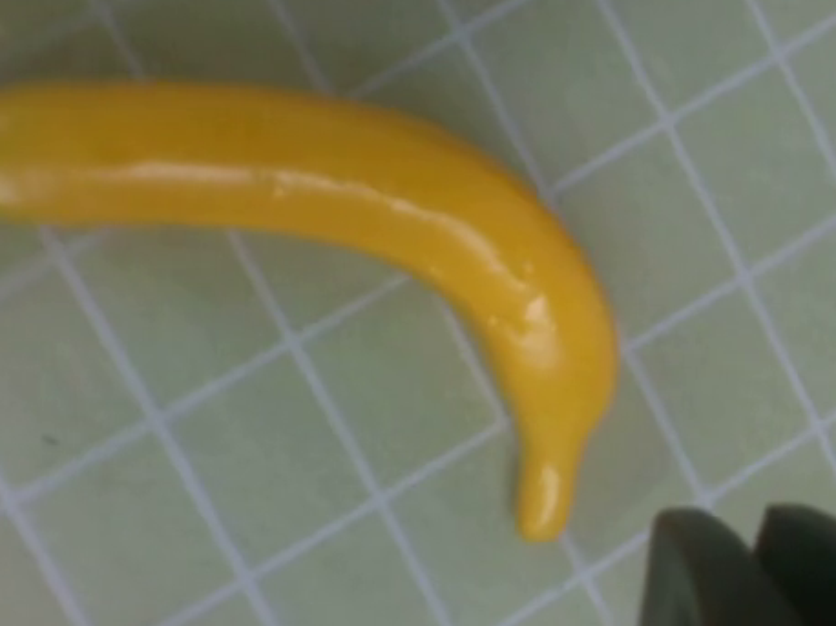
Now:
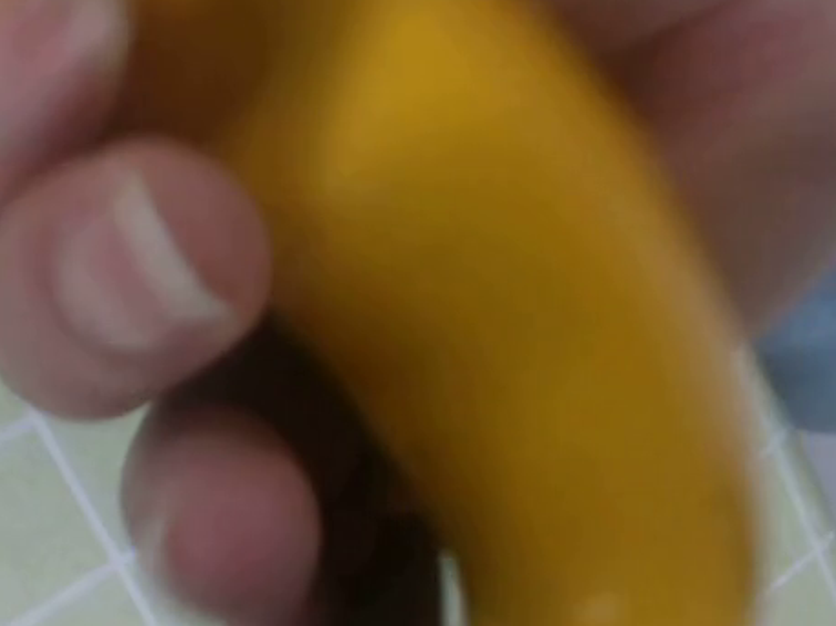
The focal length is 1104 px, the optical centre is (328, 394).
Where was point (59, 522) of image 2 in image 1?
out of view
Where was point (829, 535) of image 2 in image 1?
out of view
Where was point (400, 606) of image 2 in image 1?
on the gripper
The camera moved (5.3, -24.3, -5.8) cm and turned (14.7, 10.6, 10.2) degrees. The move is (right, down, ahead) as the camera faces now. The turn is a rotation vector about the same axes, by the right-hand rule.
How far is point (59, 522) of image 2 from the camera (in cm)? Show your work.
Same point in image 1: out of view, so can't triangulate
Depth by eye ≈ 40.5 cm
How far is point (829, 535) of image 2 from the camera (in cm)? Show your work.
Same point in image 1: out of view, so can't triangulate
Depth by eye ≈ 59.0 cm
